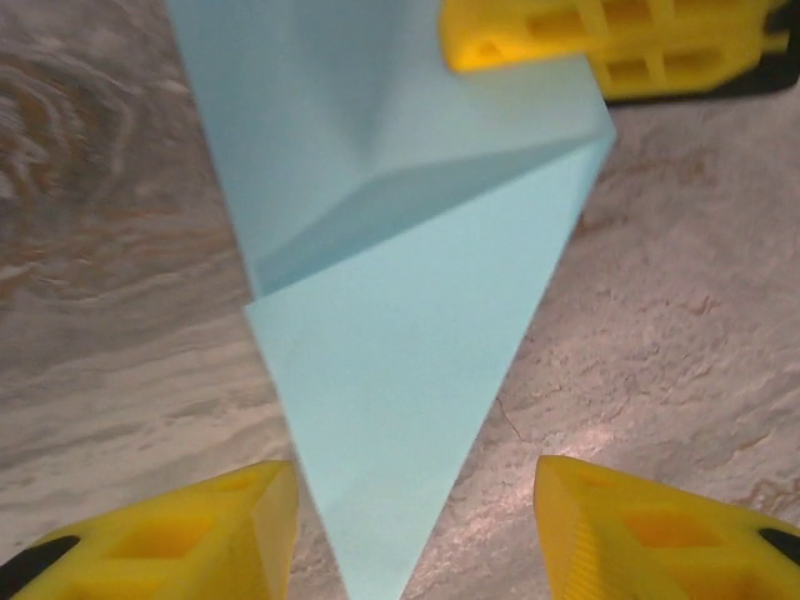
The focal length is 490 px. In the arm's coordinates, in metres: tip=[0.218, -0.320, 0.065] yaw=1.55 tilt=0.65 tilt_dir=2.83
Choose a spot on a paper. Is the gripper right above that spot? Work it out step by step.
Paper: pixel (406, 350)
Spot straight below the gripper: (386, 460)
Error right in the picture: about 0.003 m
Error up in the picture: about 0.027 m
Picture right, in the arm's axes = (cos(yaw), sin(yaw)) = (cos(1.55), sin(1.55)) = (0.021, 1.000)
Picture up, in the arm's axes = (-sin(yaw), cos(yaw)) = (-1.000, 0.021)
Move = error right * picture right + error up * picture up = 0.003 * (0.021, 1.000) + 0.027 * (-1.000, 0.021) = (-0.027, 0.004) m
Target = tip + move = (0.218, -0.320) + (-0.027, 0.004) = (0.191, -0.316) m
Length of the move = sqrt((-0.027)^2 + 0.004^2) = 0.027 m
Lined up (within 0.02 m)? 0.027 >= 0.02, so no
